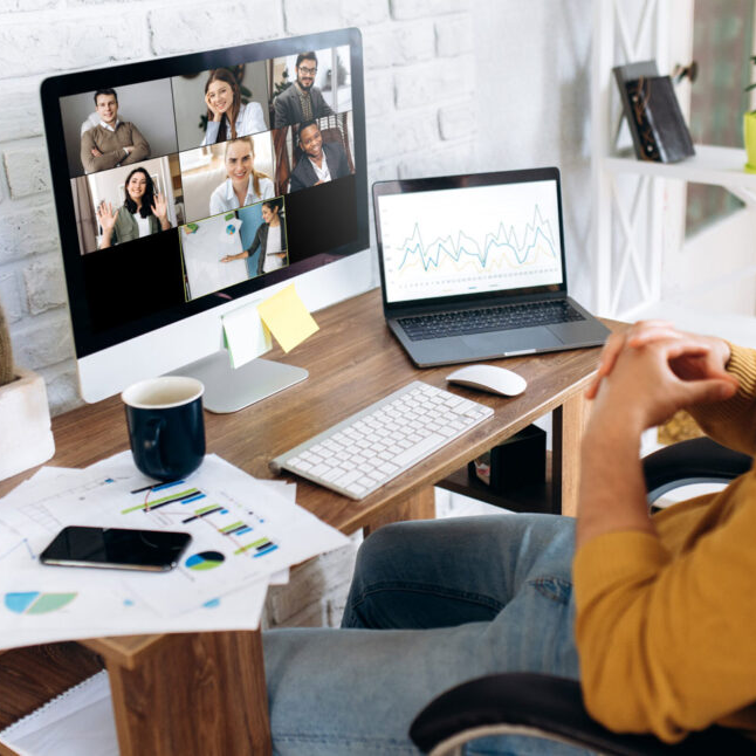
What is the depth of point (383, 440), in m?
1.359
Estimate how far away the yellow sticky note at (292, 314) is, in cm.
157.1
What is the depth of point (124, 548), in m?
1.103
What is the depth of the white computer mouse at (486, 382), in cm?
150.2
